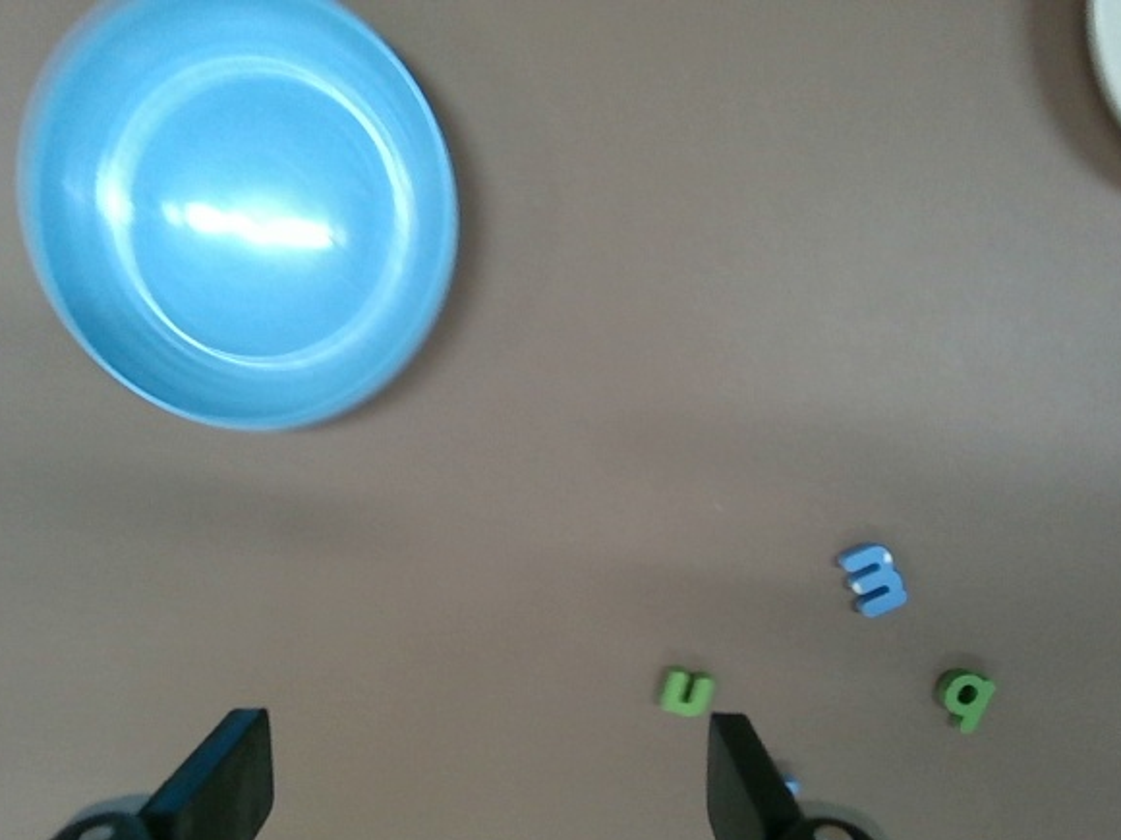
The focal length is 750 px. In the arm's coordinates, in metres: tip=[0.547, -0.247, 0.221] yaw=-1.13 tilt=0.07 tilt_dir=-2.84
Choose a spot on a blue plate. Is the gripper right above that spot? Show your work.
Blue plate: at (240, 192)
Spot straight below the gripper: (520, 523)
Gap right in the picture ≈ -0.130 m
Gap up in the picture ≈ 0.165 m
Picture right, in the arm's axes = (cos(yaw), sin(yaw)) = (cos(-1.13), sin(-1.13)) = (0.427, -0.904)
Picture up, in the arm's axes = (-sin(yaw), cos(yaw)) = (0.904, 0.427)
Move = gap right · picture right + gap up · picture up = -0.130 · (0.427, -0.904) + 0.165 · (0.904, 0.427) = (0.094, 0.188) m
Target = tip + move = (0.547, -0.247) + (0.094, 0.188) = (0.641, -0.059) m
Distance to move = √(0.094² + 0.188²) = 0.210 m
Lined up (within 0.02 m)? 0.210 ≥ 0.02, so no
